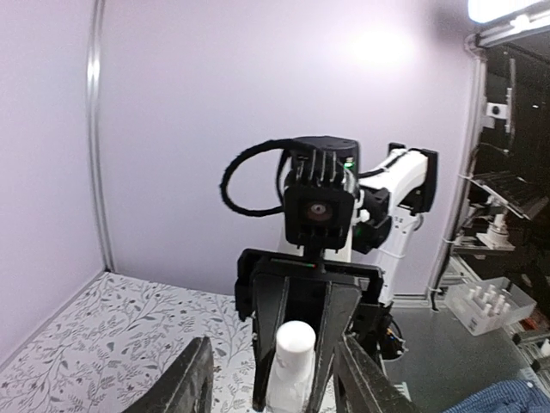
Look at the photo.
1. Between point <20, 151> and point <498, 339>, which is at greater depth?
point <498, 339>
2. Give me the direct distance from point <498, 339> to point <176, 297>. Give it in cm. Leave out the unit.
90.0
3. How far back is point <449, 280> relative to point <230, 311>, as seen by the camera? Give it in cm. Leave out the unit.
16.3
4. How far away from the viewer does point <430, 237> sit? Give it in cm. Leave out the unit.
72.8
